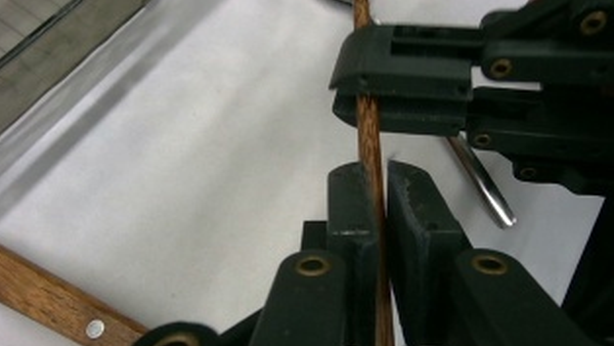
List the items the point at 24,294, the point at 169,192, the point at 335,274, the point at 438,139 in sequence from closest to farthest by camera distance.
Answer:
the point at 335,274
the point at 24,294
the point at 169,192
the point at 438,139

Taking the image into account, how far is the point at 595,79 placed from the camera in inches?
3.76

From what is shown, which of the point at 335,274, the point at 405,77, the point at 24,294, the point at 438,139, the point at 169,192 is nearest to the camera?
the point at 335,274

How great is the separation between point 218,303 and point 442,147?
0.125m

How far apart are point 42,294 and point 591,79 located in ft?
0.600

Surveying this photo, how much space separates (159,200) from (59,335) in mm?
60

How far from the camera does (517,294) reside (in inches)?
2.33

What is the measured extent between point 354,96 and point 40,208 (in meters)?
0.139

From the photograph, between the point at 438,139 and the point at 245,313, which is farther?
the point at 438,139

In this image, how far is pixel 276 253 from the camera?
0.182 metres

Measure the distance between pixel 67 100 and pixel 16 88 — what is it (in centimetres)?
2.1

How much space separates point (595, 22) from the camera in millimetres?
88

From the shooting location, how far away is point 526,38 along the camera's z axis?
99 mm

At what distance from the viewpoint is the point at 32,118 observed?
0.189 meters

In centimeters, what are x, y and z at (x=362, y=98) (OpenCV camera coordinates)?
(1.4, -1.9, 10.8)

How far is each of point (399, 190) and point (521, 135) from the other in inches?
2.48

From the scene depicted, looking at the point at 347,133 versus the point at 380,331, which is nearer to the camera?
the point at 380,331

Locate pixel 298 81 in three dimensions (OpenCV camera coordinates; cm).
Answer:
(-0.4, -4.5, 20.7)

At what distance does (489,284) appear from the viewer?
6.2cm

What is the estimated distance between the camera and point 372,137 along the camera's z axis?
101 mm

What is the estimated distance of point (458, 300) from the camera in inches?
2.57

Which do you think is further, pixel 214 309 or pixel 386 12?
pixel 386 12

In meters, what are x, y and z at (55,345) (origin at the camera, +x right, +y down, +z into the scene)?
(-0.092, 0.064, 0.164)
